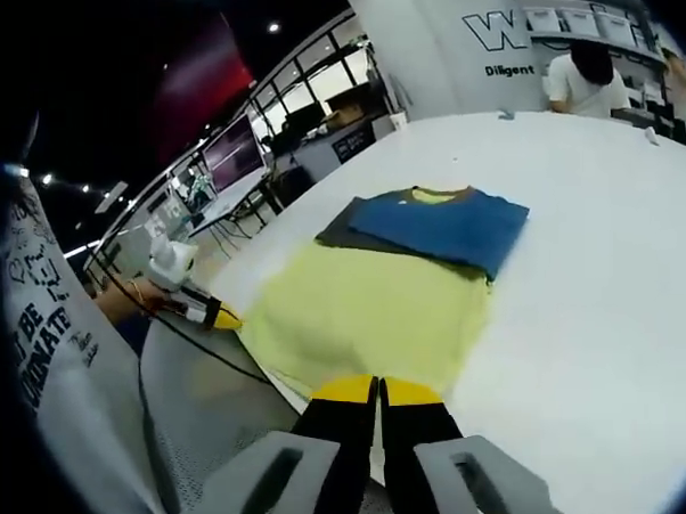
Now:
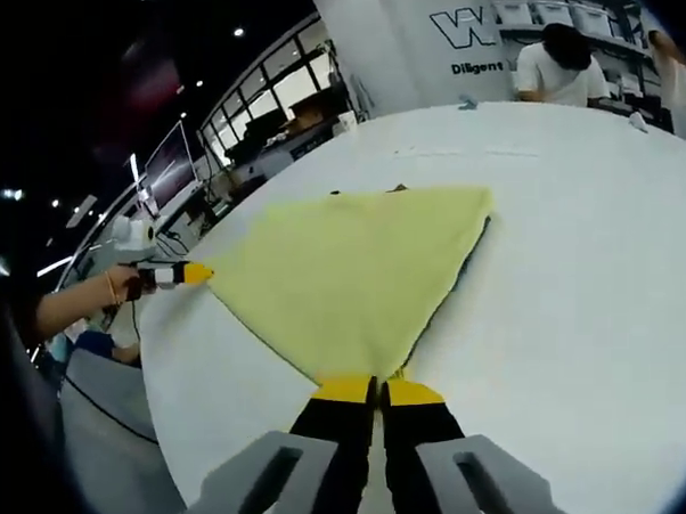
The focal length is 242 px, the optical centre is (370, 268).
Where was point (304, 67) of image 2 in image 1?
[339, 63]
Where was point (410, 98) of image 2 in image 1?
[446, 98]
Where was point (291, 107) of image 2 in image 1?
[327, 101]
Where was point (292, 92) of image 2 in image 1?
[327, 86]
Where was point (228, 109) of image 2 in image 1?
[261, 101]
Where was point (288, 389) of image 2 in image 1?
[417, 305]
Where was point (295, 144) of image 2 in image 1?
[336, 138]
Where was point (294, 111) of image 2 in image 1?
[330, 104]
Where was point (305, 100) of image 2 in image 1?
[342, 95]
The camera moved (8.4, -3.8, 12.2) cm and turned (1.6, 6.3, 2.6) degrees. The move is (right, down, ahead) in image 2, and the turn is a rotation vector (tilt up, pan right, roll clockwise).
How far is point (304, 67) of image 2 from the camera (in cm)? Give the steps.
In image 1: (339, 63)
Lens distortion: too large to triangulate
Estimated depth ≈ 272.7 cm
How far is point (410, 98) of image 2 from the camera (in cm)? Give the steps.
In image 1: (446, 98)
Lens distortion: too large to triangulate
Estimated depth ≈ 200.4 cm
